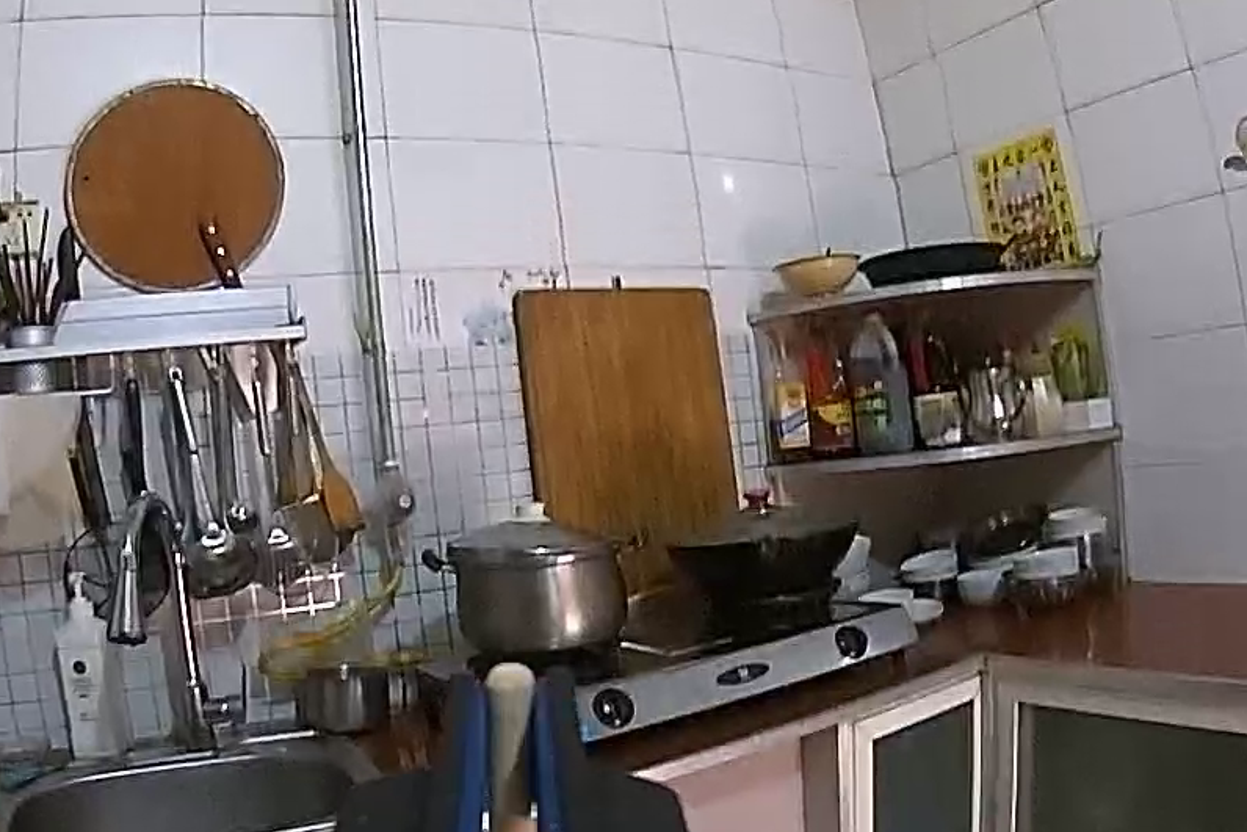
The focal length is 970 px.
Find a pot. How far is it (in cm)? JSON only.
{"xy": [539, 588], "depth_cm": 129.0}
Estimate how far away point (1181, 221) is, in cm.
147.5
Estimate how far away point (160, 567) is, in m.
1.357
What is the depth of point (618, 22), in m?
1.889
